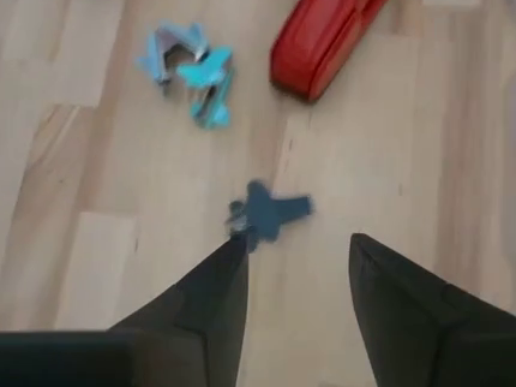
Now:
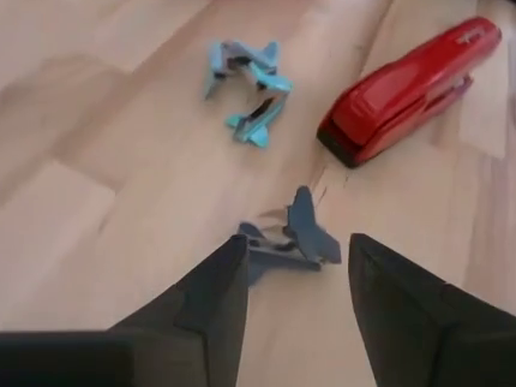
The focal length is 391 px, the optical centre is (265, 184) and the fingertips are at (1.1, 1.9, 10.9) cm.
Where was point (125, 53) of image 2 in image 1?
[85, 85]
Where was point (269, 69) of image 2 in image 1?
[200, 52]
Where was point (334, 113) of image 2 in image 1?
[273, 68]
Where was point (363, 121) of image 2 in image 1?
[299, 69]
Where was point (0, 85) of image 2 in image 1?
[20, 168]
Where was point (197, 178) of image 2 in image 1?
[185, 177]
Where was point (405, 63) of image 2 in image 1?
out of view
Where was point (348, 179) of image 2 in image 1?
[312, 117]
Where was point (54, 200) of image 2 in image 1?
[97, 242]
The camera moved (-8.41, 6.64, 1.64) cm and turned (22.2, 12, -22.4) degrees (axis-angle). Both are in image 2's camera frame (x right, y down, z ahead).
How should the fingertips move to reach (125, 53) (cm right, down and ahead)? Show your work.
Match in image 1: (85, 85)
Lens distortion: small
With the camera's turn undone = (85, 85) rotated by (-22.2, -12, 22.4) degrees = (17, 152)
Shift in x = 17 − 125 = -108 px
Pixels from centre = 17 − 265 = -248 px
Depth = (focal length × move right − pixels from centre × move ahead) / shift = (391 × (-8.41) − (-248) × 1.64) / (-108) = (-3288.31 − (-406.72)) / (-108) = -2881.59 / (-108) = 26.7 cm
Right of the camera ≈ -9.7 cm
Down from the camera ≈ -9.0 cm
From the fingertips = (right, down, depth) − fingertips = (-9.7, -9.0, 26.7) − (1.1, 1.9, 10.9) = (-10.8, -10.9, 15.8) cm
Between the fingers? no
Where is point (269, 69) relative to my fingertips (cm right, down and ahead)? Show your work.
Match in image 1: (200, 52)
Lens distortion: small
With the camera's turn undone = (200, 52) rotated by (-22.2, -12, 22.4) degrees = (146, 172)
Shift in x = 146 − 269 = -123 px
Pixels from centre = 146 − 265 = -119 px
Depth = (focal length × move right − pixels from centre × move ahead) / shift = (391 × (-8.41) − (-119) × 1.64) / (-123) = (-3288.31 − (-195.16)) / (-123) = -3093.15 / (-123) = 25.1 cm
Right of the camera = (x − centre x) × depth / focal length = (269 − 265) × 25.1 / 391 = 0.3 cm
Down from the camera = (y − centre y) × depth / focal length = (69 − 184) × 25.1 / 391 = -7.4 cm
From the fingertips = (right, down, depth) − fingertips = (0.3, -7.4, 25.1) − (1.1, 1.9, 10.9) = (-0.8, -9.3, 14.2) cm
Between the fingers? no
